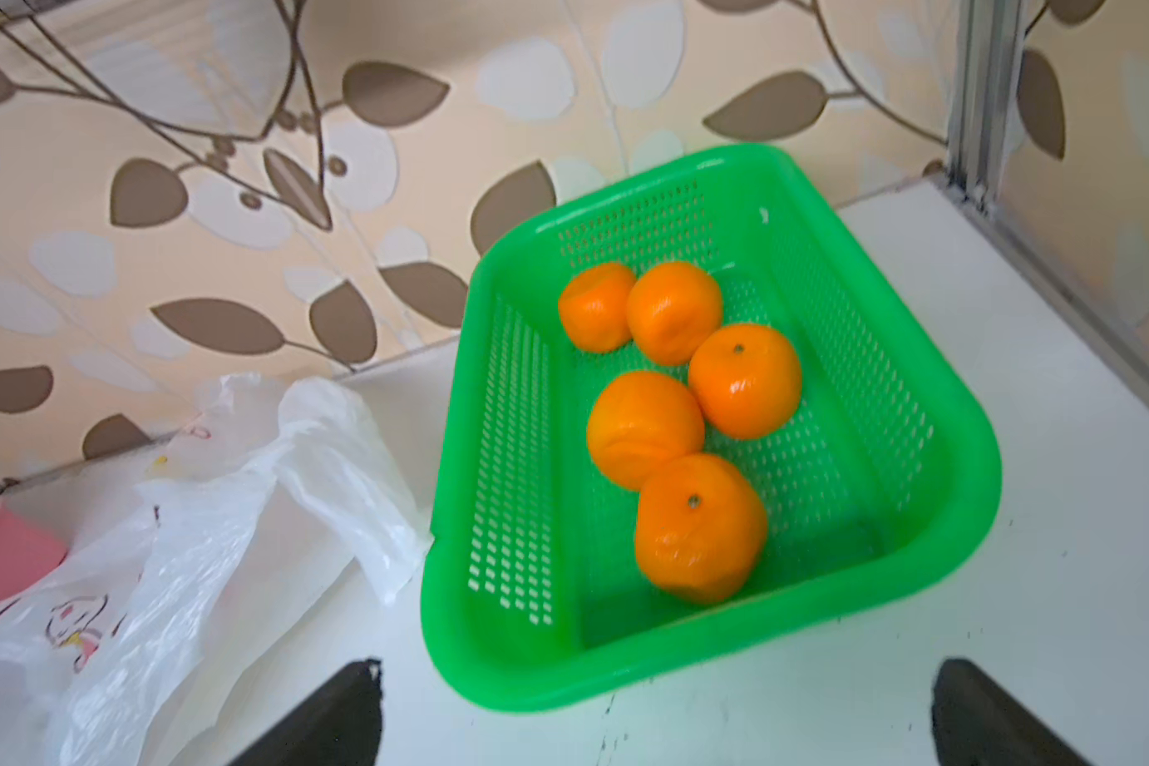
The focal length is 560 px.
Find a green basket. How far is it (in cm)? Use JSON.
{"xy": [879, 477], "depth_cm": 32.5}
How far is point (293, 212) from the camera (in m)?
0.50
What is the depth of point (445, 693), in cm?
33.8
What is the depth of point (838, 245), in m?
0.34
